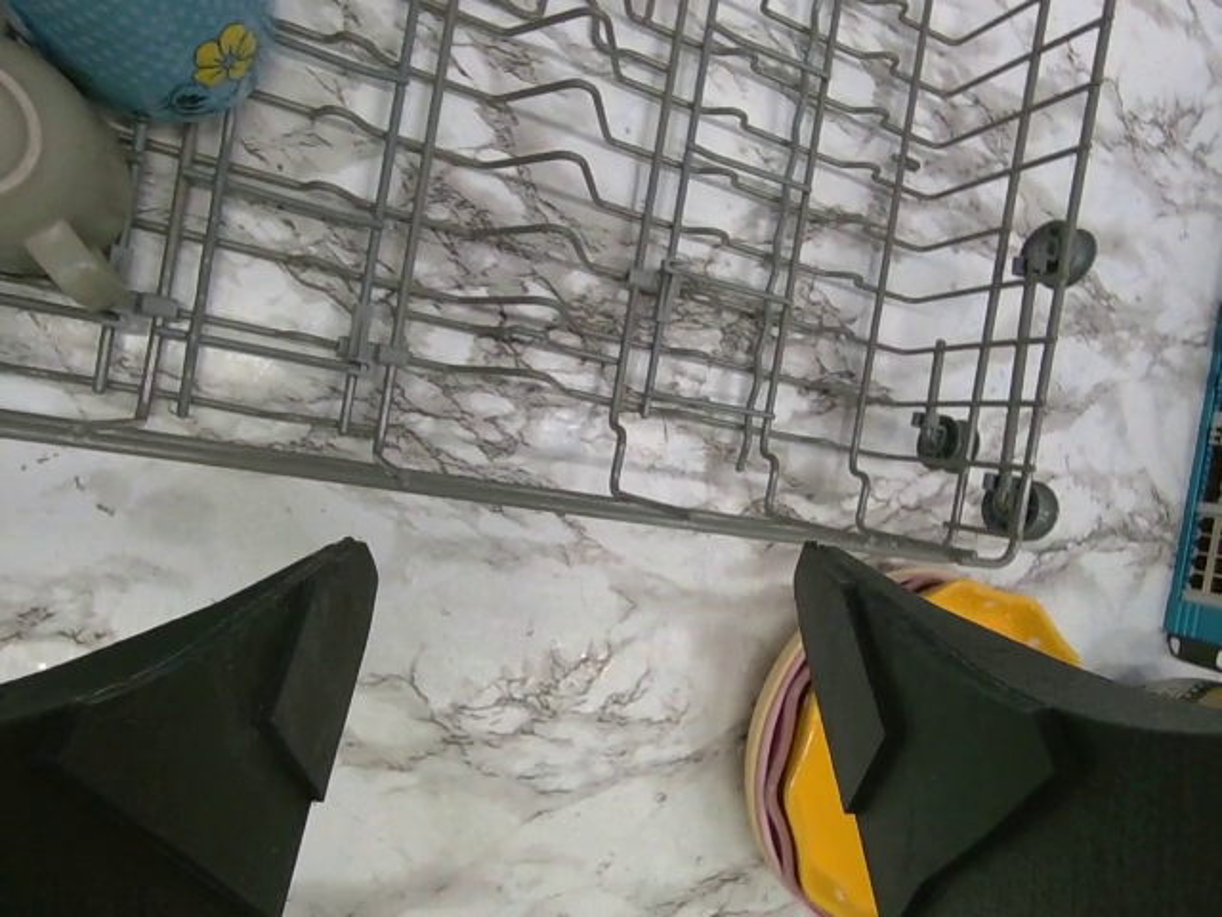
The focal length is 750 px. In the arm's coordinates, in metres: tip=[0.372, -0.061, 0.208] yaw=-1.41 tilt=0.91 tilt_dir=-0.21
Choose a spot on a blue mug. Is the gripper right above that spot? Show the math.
Blue mug: pixel (155, 58)
Spot straight below the gripper: (413, 493)
Gap right in the image: about -0.086 m
Gap up in the image: about 0.140 m
Image right, in the arm's axes = (cos(yaw), sin(yaw)) = (cos(-1.41), sin(-1.41)) = (0.160, -0.987)
Image up, in the arm's axes = (-sin(yaw), cos(yaw)) = (0.987, 0.160)
Move = gap right * image right + gap up * image up = -0.086 * (0.160, -0.987) + 0.140 * (0.987, 0.160) = (0.124, 0.107) m
New position = tip + move = (0.372, -0.061) + (0.124, 0.107) = (0.496, 0.046) m
Length of the move = sqrt(0.124^2 + 0.107^2) = 0.164 m
Lined up (within 0.02 m)? 0.164 >= 0.02, so no
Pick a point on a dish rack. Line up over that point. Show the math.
Dish rack: pixel (711, 266)
Spot straight below the gripper: (413, 493)
Gap right in the image: about 0.144 m
Gap up in the image: about 0.107 m
Image right, in the arm's axes = (cos(yaw), sin(yaw)) = (cos(-1.41), sin(-1.41)) = (0.160, -0.987)
Image up, in the arm's axes = (-sin(yaw), cos(yaw)) = (0.987, 0.160)
Move = gap right * image right + gap up * image up = 0.144 * (0.160, -0.987) + 0.107 * (0.987, 0.160) = (0.129, -0.125) m
New position = tip + move = (0.372, -0.061) + (0.129, -0.125) = (0.501, -0.186) m
Length of the move = sqrt(0.129^2 + (-0.125)^2) = 0.180 m
Lined up to begin with (within 0.02 m)? 0.180 >= 0.02, so no
